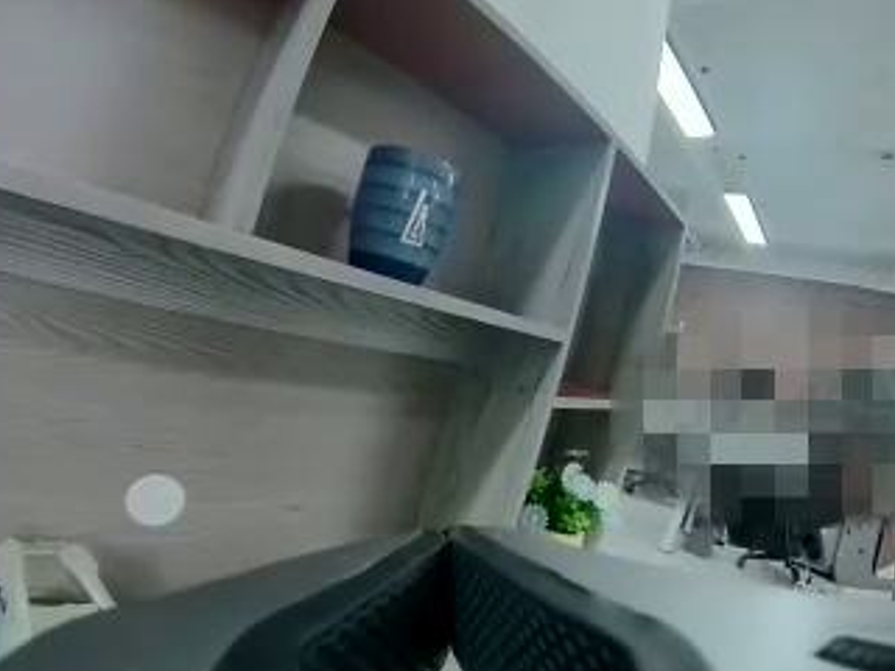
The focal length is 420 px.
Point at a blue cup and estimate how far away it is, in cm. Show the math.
Position in the image: (401, 213)
Endpoints: (353, 200), (450, 227)
Span in the image = sqrt((450 - 353)^2 + (227 - 200)^2) = 101 px
Real span: about 7.5 cm
Depth = focal length * real span / span in the image = 420 * 7.5 / 101 = 31.2 cm
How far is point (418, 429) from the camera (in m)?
0.48
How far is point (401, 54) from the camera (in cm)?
35.0
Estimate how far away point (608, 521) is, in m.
0.52
